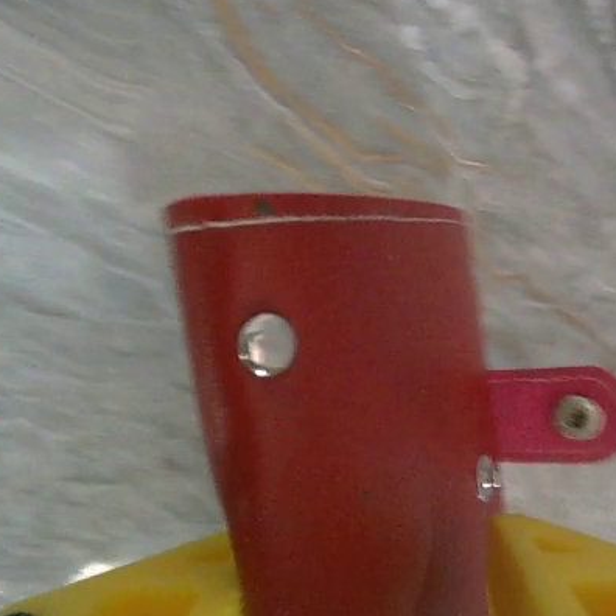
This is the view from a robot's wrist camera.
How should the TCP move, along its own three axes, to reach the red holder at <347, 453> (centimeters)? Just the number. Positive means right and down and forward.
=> [-0.5, -2.5, -0.8]
